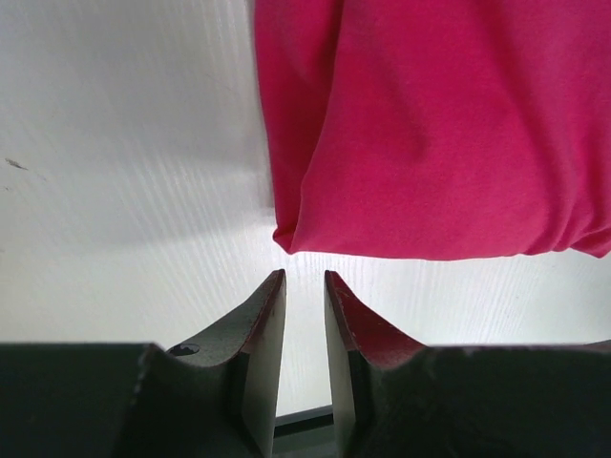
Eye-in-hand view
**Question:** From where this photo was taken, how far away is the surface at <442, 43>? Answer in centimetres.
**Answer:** 10.8

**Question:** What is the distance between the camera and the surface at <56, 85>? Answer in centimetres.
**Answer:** 13.8

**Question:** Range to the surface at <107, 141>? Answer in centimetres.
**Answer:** 15.5

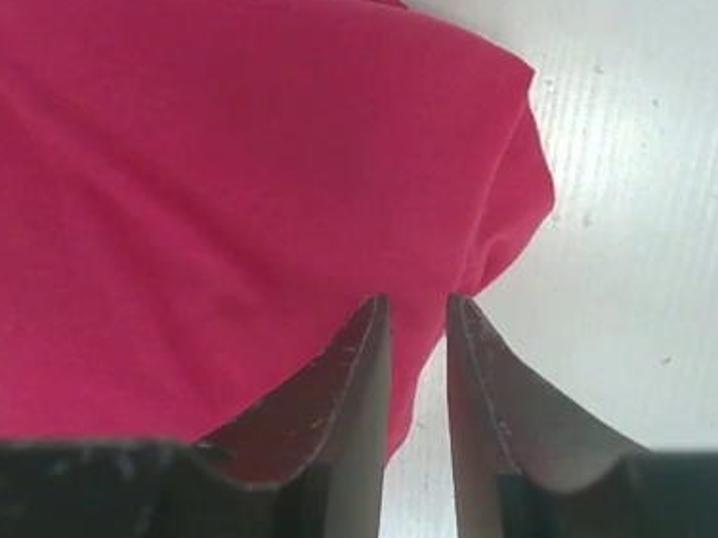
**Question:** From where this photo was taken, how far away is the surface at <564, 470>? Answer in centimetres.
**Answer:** 6.9

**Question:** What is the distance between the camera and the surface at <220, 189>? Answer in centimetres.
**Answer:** 21.4

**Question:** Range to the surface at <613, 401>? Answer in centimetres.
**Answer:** 28.7

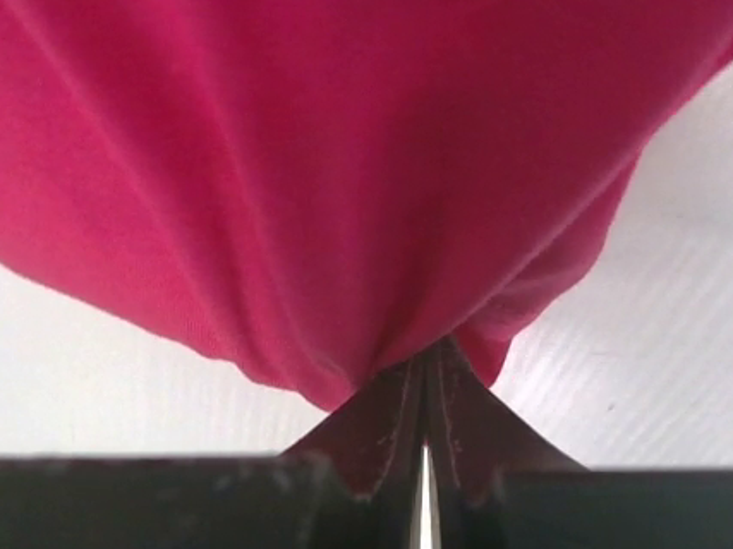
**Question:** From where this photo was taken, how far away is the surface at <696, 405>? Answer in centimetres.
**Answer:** 16.3

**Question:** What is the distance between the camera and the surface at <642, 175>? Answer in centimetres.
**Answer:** 13.4

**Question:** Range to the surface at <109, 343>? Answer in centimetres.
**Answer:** 21.4

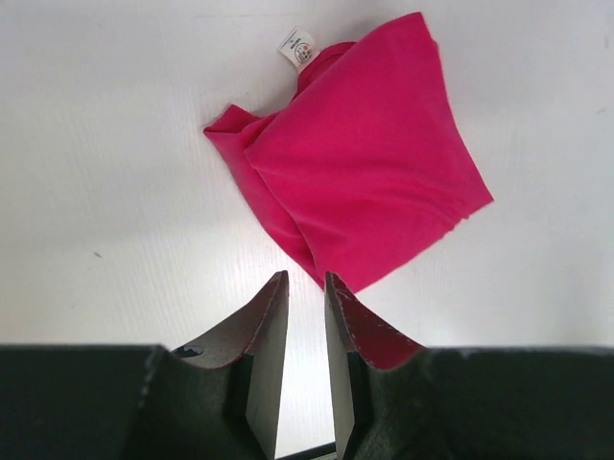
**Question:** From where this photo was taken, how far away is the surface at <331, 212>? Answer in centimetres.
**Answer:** 29.8

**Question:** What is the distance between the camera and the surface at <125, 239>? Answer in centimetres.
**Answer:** 31.1

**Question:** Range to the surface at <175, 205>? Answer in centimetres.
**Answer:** 31.4

